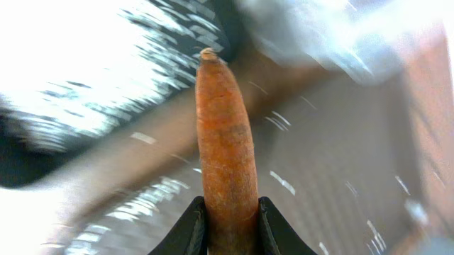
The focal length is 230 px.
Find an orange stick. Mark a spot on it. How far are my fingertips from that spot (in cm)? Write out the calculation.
Where the fingertips would meet: pixel (226, 209), depth ≈ 9.5 cm
Orange stick: pixel (225, 145), depth ≈ 8.5 cm
Ahead = object depth - fingertip depth = 8.5 - 9.5 = -1.0 cm
Right of the fingertips ≈ 0.0 cm
Down from the fingertips ≈ -2.7 cm
Total distance = sqrt(ahead^2 + right^2 + down^2) = sqrt((-1.0)^2 + 0.0^2 + (-2.7)^2) = 2.9 cm
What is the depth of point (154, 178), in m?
0.197
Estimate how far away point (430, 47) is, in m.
0.297
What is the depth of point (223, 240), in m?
0.080
